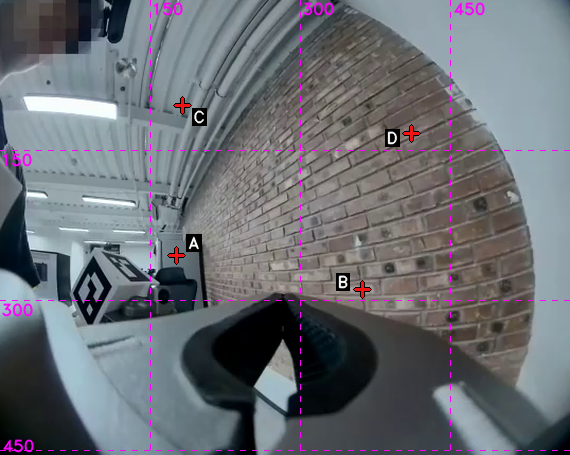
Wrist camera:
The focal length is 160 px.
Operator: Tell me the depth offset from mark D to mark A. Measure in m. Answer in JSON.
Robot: {"answer_m": 1.44}
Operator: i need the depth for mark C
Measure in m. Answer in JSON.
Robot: {"answer_m": 1.34}
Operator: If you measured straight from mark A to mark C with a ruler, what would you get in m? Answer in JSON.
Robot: {"answer_m": 1.82}
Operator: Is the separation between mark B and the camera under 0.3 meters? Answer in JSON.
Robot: {"answer": false}
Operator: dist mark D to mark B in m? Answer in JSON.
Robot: {"answer_m": 0.55}
